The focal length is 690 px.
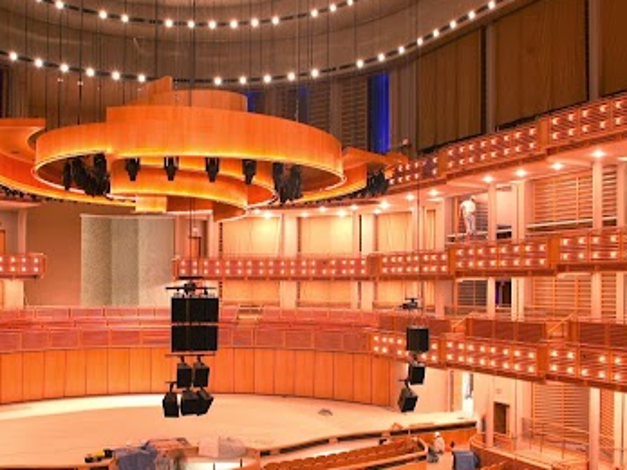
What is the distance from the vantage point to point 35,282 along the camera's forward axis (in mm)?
28563

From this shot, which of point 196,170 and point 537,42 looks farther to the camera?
point 537,42

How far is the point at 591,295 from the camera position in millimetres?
20197

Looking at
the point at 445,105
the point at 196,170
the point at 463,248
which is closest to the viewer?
the point at 196,170

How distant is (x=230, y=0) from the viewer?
28466mm

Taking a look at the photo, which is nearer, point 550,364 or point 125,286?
point 550,364

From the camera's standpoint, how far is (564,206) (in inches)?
861

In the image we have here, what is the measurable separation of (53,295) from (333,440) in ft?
47.8

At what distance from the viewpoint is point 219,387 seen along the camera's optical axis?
28113 millimetres

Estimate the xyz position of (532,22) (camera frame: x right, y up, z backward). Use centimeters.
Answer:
(654, 629, -2168)

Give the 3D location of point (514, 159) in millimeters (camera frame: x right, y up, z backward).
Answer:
(5489, 1993, -19465)

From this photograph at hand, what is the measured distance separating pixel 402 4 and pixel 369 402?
48.7 feet

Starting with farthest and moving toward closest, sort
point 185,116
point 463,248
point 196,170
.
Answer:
point 463,248 → point 196,170 → point 185,116

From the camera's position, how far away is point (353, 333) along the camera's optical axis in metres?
26.7

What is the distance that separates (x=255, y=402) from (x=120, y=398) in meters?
5.29

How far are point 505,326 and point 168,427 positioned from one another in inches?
422

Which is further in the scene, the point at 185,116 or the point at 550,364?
the point at 550,364

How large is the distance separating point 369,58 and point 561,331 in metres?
13.9

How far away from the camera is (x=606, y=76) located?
19.5 m

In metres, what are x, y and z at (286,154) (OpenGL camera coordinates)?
(-0.42, 1.18, -10.67)

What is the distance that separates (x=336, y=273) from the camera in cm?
2618

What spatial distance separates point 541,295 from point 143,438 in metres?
13.1

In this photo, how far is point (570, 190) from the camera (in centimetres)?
2179
